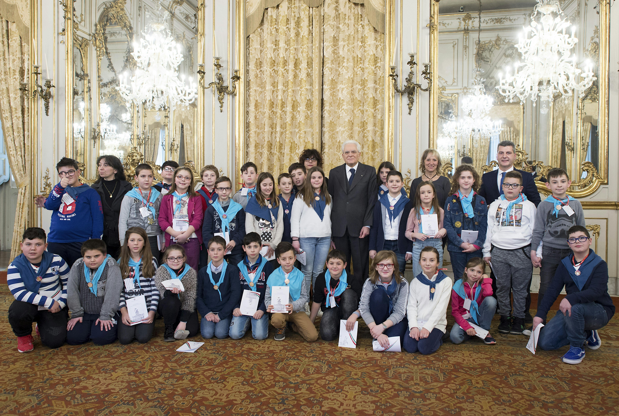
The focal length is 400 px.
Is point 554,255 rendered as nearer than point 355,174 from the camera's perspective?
Yes

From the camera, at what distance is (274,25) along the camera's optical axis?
208 inches

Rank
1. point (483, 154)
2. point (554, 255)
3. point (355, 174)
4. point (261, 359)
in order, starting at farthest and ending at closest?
1. point (483, 154)
2. point (355, 174)
3. point (554, 255)
4. point (261, 359)

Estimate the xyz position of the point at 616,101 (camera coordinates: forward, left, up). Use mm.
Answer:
(4695, -3620, 1254)

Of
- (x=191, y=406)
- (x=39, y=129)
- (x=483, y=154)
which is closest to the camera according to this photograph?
(x=191, y=406)

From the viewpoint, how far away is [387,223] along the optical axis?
12.1 feet

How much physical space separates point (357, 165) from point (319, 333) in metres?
1.62

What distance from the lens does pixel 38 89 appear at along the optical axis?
5.64 meters

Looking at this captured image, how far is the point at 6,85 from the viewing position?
5898 millimetres

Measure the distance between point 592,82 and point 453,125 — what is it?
168 cm

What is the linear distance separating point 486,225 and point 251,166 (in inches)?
88.4

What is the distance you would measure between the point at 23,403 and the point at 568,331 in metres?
3.41

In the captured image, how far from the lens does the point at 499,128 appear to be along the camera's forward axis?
4812 mm

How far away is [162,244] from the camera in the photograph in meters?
3.81

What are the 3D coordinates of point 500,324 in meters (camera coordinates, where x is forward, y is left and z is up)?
(3.36, -1.61, -0.99)

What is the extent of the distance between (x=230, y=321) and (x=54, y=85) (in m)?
4.65

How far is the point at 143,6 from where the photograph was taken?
5527 millimetres

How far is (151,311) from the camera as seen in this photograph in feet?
10.3

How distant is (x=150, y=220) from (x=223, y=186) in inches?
29.4

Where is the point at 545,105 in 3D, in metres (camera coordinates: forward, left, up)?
(4.80, -2.85, 1.24)

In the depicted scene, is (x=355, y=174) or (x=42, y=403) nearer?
(x=42, y=403)

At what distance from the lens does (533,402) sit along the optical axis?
2.12 m

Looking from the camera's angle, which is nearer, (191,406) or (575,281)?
(191,406)
